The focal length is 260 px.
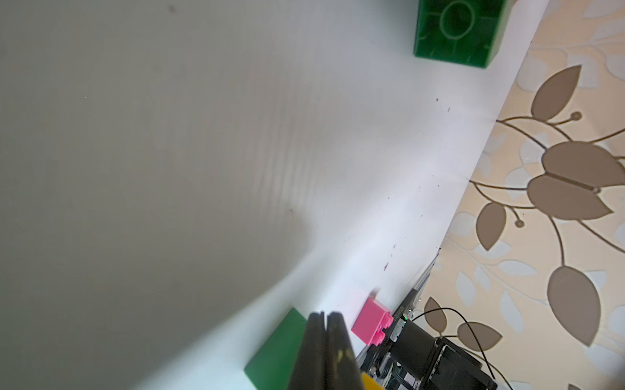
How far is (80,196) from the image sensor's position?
45 millimetres

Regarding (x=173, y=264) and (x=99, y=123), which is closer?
(x=99, y=123)

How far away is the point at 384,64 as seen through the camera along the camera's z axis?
0.099 meters

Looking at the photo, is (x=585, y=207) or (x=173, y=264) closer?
(x=173, y=264)

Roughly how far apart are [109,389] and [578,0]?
782mm

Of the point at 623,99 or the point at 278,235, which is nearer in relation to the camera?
the point at 278,235

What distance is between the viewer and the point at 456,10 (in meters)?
0.095

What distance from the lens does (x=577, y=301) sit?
0.502 m

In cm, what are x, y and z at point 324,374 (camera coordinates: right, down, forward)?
(0.4, 4.4, 6.9)

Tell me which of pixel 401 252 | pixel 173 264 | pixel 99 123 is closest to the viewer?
pixel 99 123

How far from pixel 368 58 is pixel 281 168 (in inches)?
1.96

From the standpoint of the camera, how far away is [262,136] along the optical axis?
0.067 meters

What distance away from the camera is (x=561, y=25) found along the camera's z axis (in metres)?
0.463

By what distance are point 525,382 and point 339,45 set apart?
2.703ft

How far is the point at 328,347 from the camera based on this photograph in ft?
0.253

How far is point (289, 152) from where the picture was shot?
3.06 inches

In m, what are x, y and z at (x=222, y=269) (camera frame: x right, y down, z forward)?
(-0.026, 0.020, 0.078)

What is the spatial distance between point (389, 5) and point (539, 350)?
769 mm

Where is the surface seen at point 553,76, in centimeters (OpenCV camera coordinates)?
(49.0, -22.6, 48.1)

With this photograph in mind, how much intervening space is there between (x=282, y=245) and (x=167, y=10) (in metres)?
0.072

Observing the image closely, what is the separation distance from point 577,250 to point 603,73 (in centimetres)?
32.3

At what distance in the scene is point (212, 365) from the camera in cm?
9.5

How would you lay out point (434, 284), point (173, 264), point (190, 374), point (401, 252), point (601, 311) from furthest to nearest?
point (434, 284) > point (601, 311) > point (401, 252) > point (190, 374) > point (173, 264)
